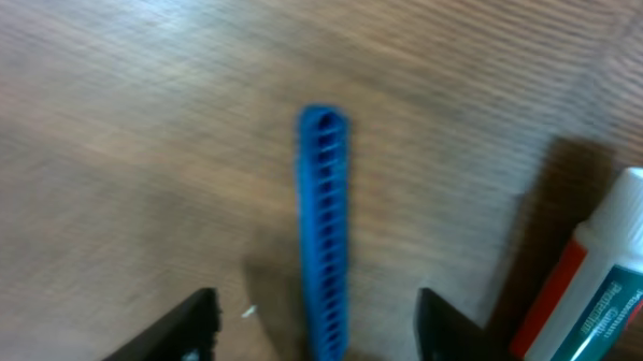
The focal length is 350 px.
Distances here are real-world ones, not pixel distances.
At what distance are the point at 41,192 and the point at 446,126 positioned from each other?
125 mm

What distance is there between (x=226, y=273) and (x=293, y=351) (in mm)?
41

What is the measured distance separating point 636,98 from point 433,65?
0.06 metres

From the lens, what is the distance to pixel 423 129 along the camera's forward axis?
0.10 m

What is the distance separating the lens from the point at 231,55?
9.4 cm

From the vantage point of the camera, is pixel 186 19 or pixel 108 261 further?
pixel 108 261

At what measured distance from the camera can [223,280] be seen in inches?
4.70

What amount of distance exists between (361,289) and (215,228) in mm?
54

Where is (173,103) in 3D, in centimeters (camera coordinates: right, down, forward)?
(-4.2, -2.2, 9.8)

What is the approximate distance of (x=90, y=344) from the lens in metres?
0.13

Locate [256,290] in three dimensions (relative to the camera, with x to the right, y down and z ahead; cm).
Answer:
(-2.3, 3.8, 12.1)

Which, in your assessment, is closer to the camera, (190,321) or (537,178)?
(190,321)

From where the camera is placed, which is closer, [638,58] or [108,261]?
[638,58]

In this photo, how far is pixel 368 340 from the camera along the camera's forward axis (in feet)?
0.42

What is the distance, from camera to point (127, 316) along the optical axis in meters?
0.12

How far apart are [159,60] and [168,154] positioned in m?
0.03

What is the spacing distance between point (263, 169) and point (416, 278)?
0.06 m

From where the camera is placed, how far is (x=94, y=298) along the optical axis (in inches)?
4.77

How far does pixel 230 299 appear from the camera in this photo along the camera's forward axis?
0.400ft

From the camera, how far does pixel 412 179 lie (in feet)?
0.35

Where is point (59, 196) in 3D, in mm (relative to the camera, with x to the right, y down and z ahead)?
(-82, 5, 107)
